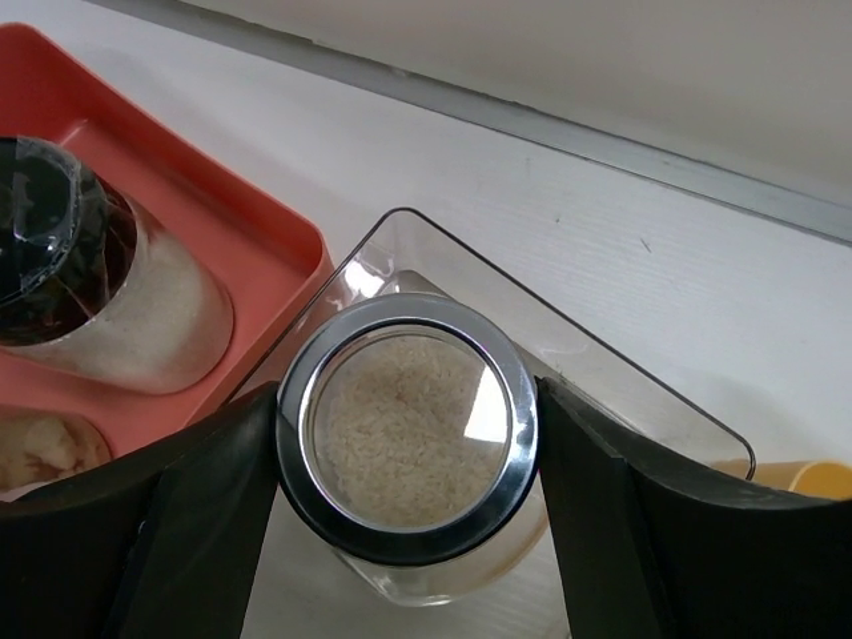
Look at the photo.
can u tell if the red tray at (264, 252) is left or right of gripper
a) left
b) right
a) left
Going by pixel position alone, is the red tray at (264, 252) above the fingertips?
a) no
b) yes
b) yes
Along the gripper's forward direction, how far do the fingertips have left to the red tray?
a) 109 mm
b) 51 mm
a) 109 mm
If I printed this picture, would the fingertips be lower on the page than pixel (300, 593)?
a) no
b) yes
a) no
